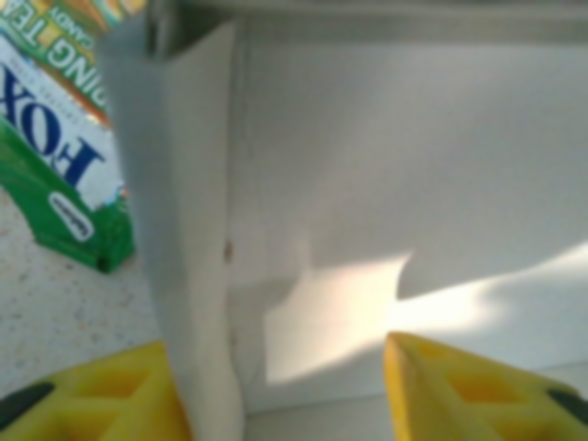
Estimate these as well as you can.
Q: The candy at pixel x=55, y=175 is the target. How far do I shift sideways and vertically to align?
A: left by 10.0 cm / up by 2.3 cm
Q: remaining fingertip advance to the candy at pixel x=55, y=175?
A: ~6.8 cm
